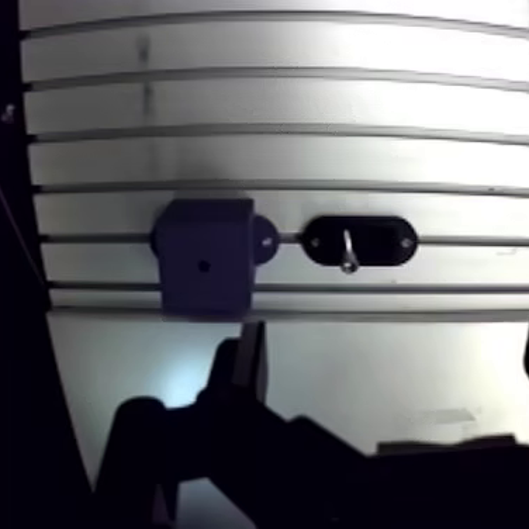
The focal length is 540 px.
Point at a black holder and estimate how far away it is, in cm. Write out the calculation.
Location: (393, 239)
Endpoints: (298, 243), (418, 243)
Span in pixels = 418 - 298 = 120 px
Actual span ≈ 10.8 cm
Depth = focal length × actual span / span in pixels = 540 × 10.8 / 120 = 48.6 cm
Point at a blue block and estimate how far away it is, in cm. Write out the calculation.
Location: (206, 275)
Endpoints: (156, 259), (253, 259)
Span in pixels = 253 - 156 = 97 px
Actual span ≈ 7.9 cm
Depth = focal length × actual span / span in pixels = 540 × 7.9 / 97 = 44.0 cm
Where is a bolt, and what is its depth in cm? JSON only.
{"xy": [351, 253], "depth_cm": 45.4}
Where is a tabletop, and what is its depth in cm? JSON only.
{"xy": [414, 139], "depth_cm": 46.0}
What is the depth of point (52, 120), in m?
0.45
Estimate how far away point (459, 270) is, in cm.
50.8
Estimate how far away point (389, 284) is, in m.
0.51
